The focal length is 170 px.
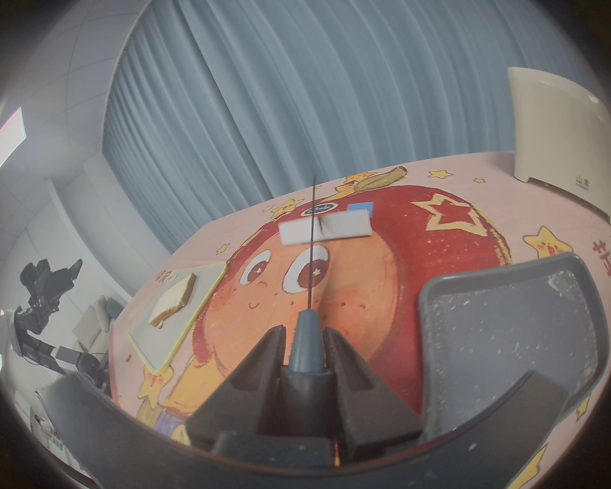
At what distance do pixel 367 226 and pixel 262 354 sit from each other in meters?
0.147

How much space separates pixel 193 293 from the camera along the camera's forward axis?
230mm

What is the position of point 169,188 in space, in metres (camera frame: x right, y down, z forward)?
(-1.439, -0.587, 1.390)

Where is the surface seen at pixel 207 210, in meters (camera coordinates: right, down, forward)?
(-0.909, -0.316, 1.393)

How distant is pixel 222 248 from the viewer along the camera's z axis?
1.097 ft

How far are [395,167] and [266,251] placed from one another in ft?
1.014

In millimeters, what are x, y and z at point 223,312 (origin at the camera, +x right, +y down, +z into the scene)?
(-92, 77, 168)

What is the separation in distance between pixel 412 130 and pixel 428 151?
0.126 m

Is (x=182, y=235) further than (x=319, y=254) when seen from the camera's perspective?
Yes

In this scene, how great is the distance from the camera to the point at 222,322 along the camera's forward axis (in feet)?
0.505

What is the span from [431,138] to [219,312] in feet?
3.103

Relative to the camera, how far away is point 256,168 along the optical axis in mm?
954

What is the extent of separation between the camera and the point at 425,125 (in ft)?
1.719

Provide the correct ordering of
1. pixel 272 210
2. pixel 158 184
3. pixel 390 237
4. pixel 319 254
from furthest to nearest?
1. pixel 158 184
2. pixel 272 210
3. pixel 319 254
4. pixel 390 237

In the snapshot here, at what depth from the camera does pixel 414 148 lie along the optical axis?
60.2 centimetres

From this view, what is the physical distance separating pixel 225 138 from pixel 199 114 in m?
0.282

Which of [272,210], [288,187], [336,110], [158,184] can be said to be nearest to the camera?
[272,210]

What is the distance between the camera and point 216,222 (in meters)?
0.602

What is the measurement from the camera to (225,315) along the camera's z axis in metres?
0.162

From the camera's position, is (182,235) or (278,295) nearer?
(278,295)

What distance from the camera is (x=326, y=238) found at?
188mm

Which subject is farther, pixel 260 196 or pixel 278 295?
pixel 260 196

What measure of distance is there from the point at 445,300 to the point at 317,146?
2.965 ft
